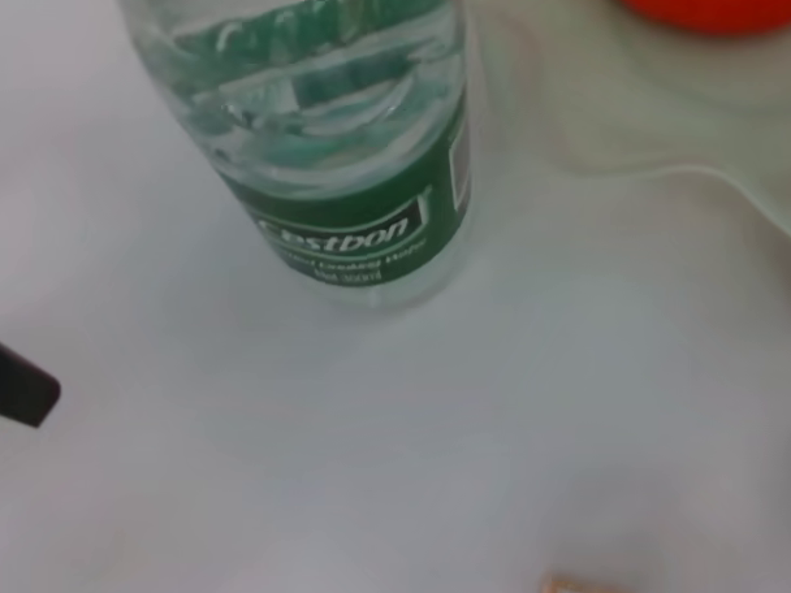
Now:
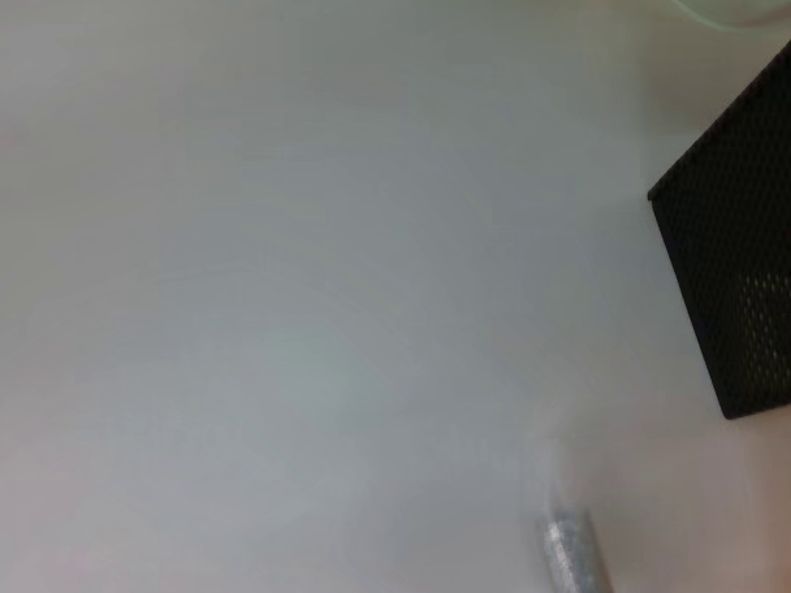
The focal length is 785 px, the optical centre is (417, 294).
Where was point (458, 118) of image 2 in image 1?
[608, 404]
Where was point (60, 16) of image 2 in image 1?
[178, 485]
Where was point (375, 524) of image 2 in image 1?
out of view
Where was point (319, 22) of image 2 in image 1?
[423, 366]
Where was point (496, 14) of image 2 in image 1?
[588, 270]
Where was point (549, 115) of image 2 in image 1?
[697, 355]
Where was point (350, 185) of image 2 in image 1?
[537, 533]
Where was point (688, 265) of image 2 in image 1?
out of view
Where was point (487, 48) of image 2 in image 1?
[598, 311]
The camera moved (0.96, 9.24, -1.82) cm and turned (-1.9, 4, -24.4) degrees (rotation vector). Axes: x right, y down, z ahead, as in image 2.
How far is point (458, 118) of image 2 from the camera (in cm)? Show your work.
In image 1: (608, 404)
Lens distortion: small
Without the rotation = (608, 404) rotated by (1.9, -4, 24.4) degrees = (496, 434)
Disparity in y = 434 - 118 = 316 px
Pixels from centre = 434 - 294 = 140 px
Depth = (focal length * move down - pixels from centre * move ahead) / disparity = (785 * 9.24 - 140 * (-1.82)) / 316 = (7253.4 - (-254.8)) / 316 = 7508.2 / 316 = 23.8 cm
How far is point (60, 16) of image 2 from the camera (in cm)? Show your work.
In image 1: (178, 485)
Lens distortion: small
Without the rotation = (178, 485) rotated by (1.9, -4, 24.4) degrees = (66, 334)
Disparity in y = 334 - 16 = 318 px
Pixels from centre = 334 - 294 = 40 px
Depth = (focal length * move down - pixels from centre * move ahead) / disparity = (785 * 9.24 - 40 * (-1.82)) / 318 = (7253.4 - (-72.8)) / 318 = 7326.2 / 318 = 23.0 cm
